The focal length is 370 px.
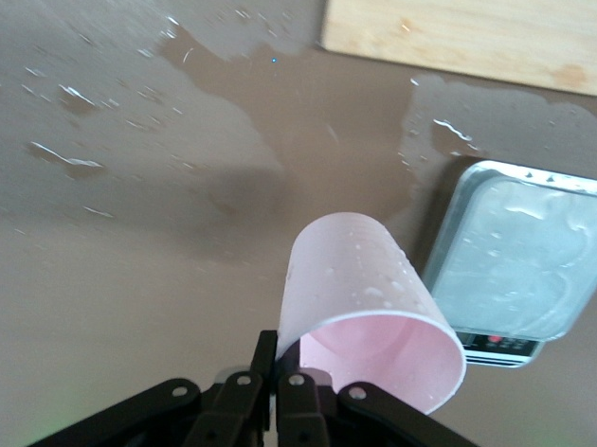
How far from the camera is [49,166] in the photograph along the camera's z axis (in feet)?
0.946

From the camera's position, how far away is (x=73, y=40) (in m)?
0.252

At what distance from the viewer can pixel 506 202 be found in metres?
0.272

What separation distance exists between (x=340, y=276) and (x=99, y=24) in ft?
0.790

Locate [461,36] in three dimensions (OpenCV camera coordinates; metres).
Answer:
(0.109, -0.126, 0.244)

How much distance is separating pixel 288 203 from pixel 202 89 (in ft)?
0.358

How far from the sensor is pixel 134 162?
290 millimetres

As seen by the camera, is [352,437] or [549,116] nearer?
[352,437]

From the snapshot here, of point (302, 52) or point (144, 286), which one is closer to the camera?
point (302, 52)

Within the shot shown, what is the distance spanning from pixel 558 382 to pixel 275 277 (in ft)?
1.166

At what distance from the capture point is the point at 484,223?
0.918ft

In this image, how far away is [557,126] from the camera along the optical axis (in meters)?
0.287

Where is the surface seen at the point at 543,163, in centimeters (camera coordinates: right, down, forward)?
(20.3, -5.0, 30.0)

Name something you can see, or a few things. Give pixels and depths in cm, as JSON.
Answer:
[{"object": "cup", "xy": [362, 295], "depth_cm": 12.7}]

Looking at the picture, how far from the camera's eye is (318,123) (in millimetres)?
281

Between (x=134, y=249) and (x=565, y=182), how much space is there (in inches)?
14.04

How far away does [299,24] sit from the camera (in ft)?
0.825

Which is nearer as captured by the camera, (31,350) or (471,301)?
(471,301)
